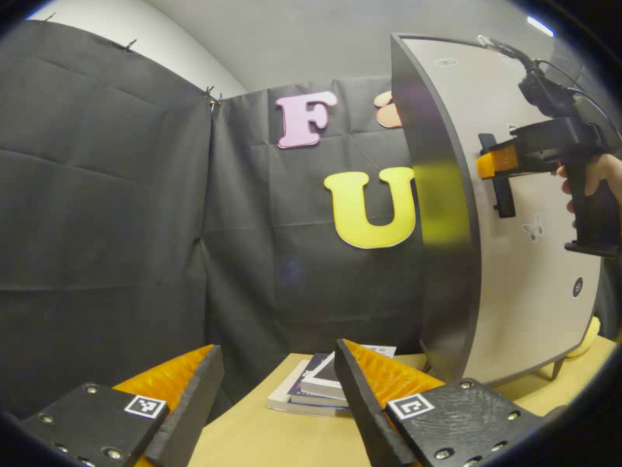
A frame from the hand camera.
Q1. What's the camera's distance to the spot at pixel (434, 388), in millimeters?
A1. 76 millimeters

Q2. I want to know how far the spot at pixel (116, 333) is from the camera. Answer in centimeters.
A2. 51.0 centimeters

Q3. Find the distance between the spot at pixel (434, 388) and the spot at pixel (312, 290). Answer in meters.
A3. 0.784 meters

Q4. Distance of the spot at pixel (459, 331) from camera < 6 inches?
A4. No

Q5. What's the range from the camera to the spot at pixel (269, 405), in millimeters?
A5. 459 millimeters

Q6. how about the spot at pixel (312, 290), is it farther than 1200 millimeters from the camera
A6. No

